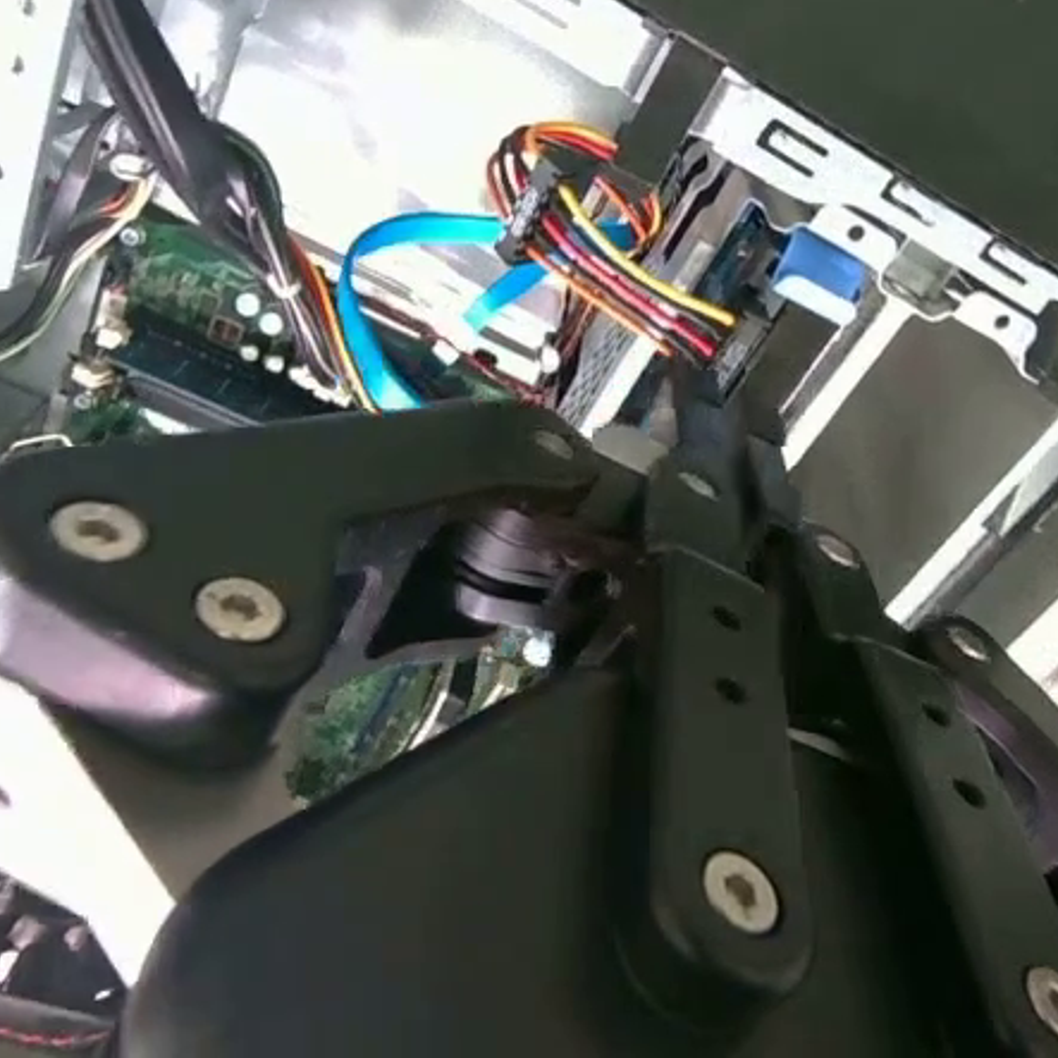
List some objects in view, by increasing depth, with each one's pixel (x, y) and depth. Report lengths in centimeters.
- blue flat cable: [383, 383]; 18.0 cm
- multicolored power cable: [607, 275]; 18.6 cm
- green circuit board: [177, 273]; 32.8 cm
- green circuit board: [91, 419]; 35.4 cm
- green circuit board: [371, 720]; 44.2 cm

